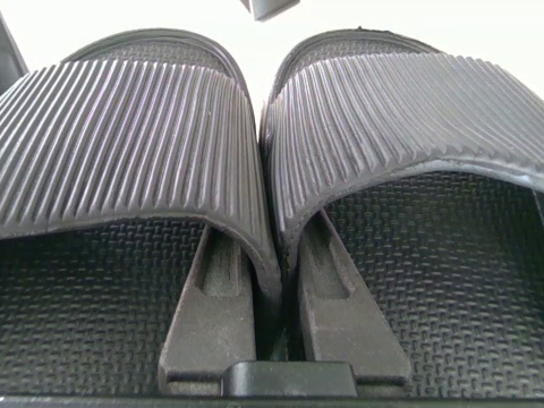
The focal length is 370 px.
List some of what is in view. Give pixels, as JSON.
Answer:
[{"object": "black slippers", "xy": [239, 170]}]

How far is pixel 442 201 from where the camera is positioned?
0.12m

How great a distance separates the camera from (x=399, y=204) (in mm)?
119

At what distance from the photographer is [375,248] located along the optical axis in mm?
112

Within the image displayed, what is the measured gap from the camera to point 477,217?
116mm

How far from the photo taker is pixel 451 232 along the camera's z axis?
114mm

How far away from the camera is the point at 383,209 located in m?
0.12
